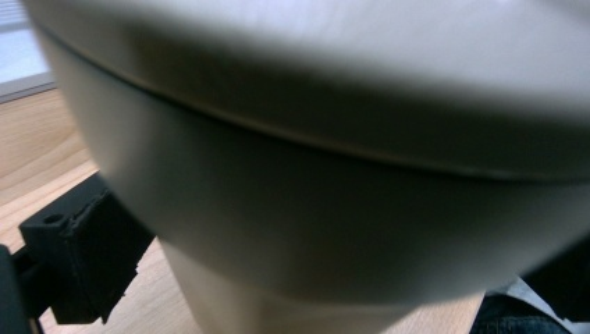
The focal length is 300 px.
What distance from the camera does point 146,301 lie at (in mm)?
138

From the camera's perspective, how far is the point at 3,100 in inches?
8.34

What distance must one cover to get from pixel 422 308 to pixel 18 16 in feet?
1.29

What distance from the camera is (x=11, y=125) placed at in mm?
199

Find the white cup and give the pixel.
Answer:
(334,173)

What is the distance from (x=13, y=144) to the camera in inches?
7.45

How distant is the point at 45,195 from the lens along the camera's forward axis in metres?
0.17

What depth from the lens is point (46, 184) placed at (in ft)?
0.57

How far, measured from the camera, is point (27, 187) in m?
0.17

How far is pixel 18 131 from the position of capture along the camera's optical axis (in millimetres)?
197

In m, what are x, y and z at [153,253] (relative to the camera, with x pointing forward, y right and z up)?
(0.154, -0.073, -0.044)

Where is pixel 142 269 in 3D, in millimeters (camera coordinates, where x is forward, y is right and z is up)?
(148, -75, -50)
